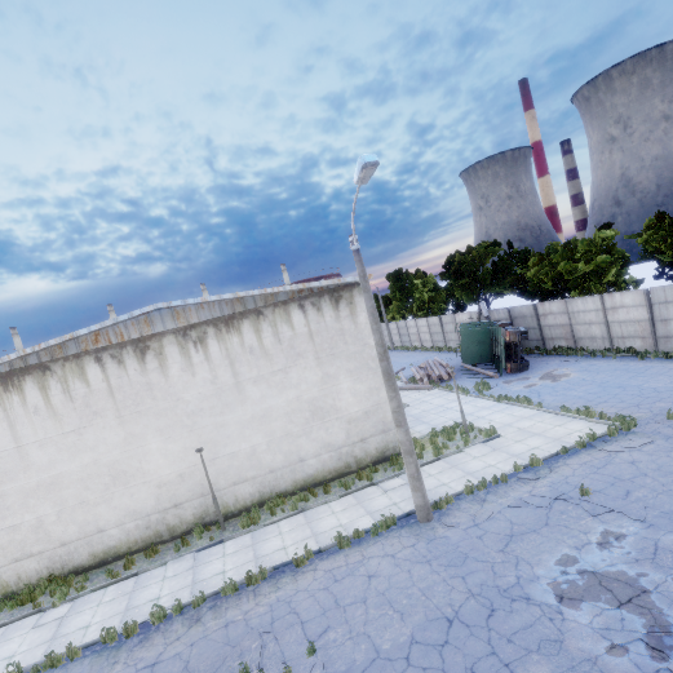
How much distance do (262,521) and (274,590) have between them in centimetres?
456

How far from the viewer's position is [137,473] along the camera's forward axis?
50.9 feet

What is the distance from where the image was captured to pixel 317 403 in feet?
57.2

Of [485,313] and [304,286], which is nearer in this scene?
[304,286]

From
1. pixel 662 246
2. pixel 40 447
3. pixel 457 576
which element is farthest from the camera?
pixel 662 246

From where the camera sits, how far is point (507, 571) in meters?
9.61

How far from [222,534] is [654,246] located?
29773 millimetres

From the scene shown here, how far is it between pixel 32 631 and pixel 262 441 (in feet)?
29.8

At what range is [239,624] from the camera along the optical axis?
10.1m

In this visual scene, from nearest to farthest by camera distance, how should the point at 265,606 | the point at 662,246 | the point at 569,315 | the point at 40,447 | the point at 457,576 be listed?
the point at 457,576
the point at 265,606
the point at 40,447
the point at 662,246
the point at 569,315

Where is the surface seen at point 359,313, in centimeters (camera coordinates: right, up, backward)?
(97, 95, -1801)

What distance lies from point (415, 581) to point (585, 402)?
44.3 ft

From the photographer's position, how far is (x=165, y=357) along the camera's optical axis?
52.1ft

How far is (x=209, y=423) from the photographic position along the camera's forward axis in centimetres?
1625

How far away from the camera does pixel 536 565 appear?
9.59 m

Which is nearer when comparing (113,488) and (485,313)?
(113,488)

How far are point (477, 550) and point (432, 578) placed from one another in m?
1.49

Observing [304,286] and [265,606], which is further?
[304,286]

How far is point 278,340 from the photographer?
55.9 feet

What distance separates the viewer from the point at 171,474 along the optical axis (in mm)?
15816

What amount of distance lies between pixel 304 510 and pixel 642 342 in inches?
871

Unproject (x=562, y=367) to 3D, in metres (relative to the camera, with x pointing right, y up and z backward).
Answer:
(14.07, -2.02, -26.08)

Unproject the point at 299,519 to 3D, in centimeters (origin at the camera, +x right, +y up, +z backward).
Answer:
(-140, -677, -1484)
